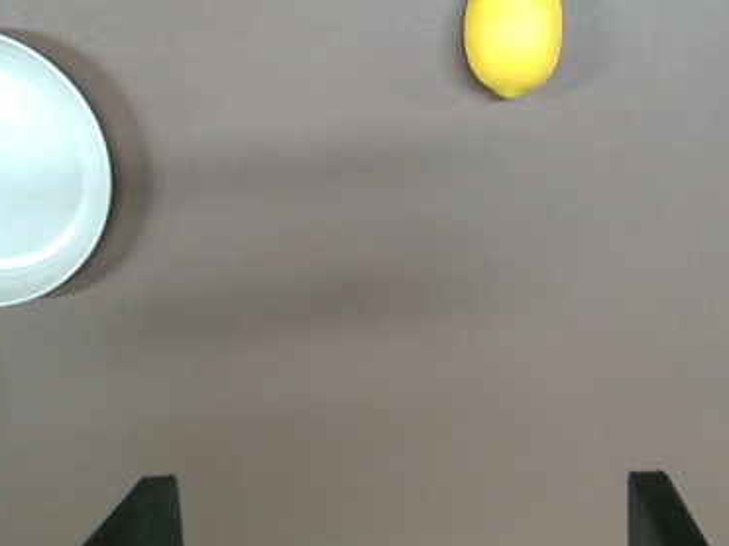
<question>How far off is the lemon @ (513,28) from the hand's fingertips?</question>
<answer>~355 millimetres</answer>
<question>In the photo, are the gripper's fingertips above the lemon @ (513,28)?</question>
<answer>no</answer>
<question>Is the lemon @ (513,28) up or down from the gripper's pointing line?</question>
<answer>up</answer>
